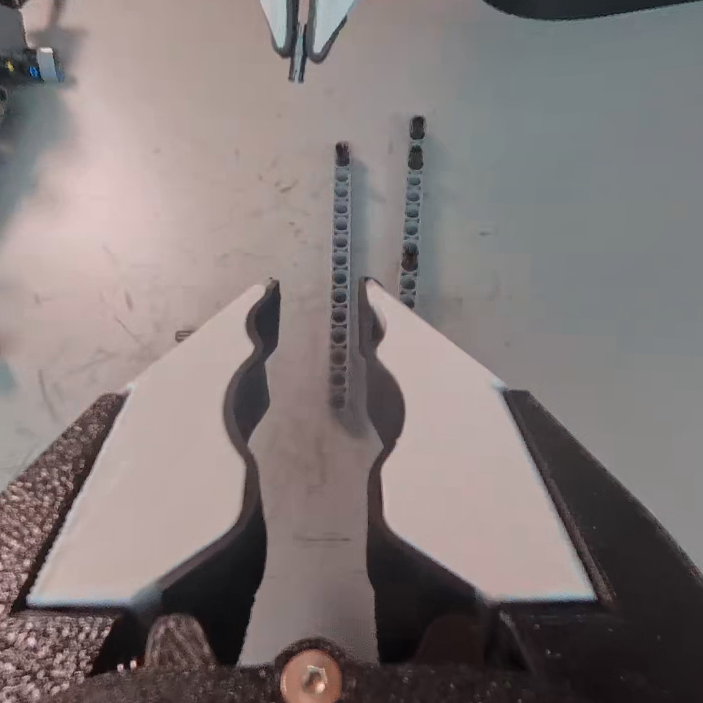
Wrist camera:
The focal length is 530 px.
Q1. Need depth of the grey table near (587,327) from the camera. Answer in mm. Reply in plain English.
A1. 191 mm, roughly.

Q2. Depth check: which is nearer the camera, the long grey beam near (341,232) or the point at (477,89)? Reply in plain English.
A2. The long grey beam near (341,232) is closest.

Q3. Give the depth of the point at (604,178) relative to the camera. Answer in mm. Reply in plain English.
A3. 217 mm or so.

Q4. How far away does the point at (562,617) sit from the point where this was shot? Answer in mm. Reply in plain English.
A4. Estimated at 63 mm.

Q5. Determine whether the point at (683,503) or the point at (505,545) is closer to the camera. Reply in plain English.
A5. The point at (505,545).

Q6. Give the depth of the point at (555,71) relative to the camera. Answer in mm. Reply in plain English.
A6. That's 243 mm.

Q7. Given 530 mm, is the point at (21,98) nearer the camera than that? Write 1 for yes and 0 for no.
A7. 1

